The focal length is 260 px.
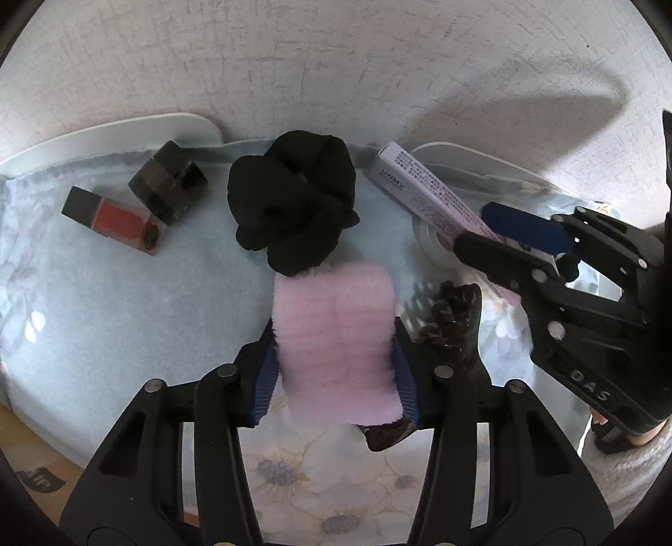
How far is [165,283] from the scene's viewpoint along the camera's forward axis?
10.7cm

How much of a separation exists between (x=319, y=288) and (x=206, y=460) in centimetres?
7.0

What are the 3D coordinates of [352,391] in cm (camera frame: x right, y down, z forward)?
(0.7, 4.5, 9.6)

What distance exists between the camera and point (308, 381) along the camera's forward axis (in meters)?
0.10

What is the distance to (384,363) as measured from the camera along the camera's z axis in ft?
0.32

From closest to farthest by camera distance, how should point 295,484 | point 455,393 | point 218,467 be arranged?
point 218,467
point 455,393
point 295,484

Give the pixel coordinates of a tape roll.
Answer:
(433, 244)

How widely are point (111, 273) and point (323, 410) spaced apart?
12.7 centimetres

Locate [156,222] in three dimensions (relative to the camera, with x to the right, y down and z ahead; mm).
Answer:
(-94, -30, 111)

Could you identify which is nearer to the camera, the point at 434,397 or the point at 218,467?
the point at 218,467

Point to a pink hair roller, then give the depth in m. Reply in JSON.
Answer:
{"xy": [336, 336], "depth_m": 0.096}

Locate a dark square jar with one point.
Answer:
(168, 181)

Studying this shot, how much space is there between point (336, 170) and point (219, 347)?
9.1 centimetres

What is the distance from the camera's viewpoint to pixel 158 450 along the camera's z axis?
1.59 inches

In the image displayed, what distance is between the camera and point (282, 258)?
99 mm

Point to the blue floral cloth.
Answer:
[126, 315]

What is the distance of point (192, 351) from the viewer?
0.336 feet

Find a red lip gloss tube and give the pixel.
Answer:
(114, 221)

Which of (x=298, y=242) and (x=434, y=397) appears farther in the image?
(x=298, y=242)

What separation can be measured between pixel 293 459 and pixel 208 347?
65 millimetres

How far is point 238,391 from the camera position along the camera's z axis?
6.6cm

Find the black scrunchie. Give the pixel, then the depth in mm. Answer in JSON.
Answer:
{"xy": [294, 202], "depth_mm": 96}

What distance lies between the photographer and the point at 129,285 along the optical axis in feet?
0.34
